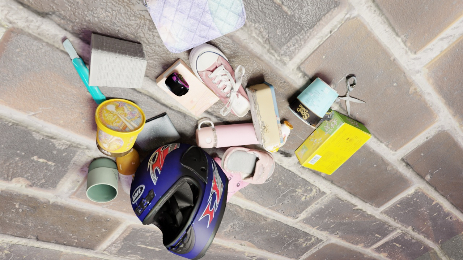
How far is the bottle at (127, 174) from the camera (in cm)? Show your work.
Edge pixels: (121, 156), (129, 194)
Physical size ~ 11.4 cm
Size in the image = sqrt((129 - 121)**2 + (194 - 156)**2) = 39 px
Focal length ~ 330 px
Distance from the camera = focal length * physical size / size in the image = 330 * 11.4 / 39 = 96.5 cm
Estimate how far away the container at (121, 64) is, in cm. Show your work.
Edge pixels: (89, 63), (146, 63)
Physical size ~ 12.8 cm
Size in the image = 146 - 89 = 57 px
Distance from the camera = focal length * physical size / size in the image = 330 * 12.8 / 57 = 74.1 cm
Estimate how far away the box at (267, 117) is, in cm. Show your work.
Edge pixels: (258, 84), (272, 152)
Physical size ~ 19.1 cm
Size in the image = sqrt((272 - 258)**2 + (152 - 84)**2) = 69 px
Distance from the camera = focal length * physical size / size in the image = 330 * 19.1 / 69 = 91.3 cm
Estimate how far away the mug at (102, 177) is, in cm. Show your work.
Edge pixels: (102, 157), (102, 202)
Physical size ~ 13.1 cm
Size in the image = 202 - 157 = 45 px
Distance from the camera = focal length * physical size / size in the image = 330 * 13.1 / 45 = 96.1 cm
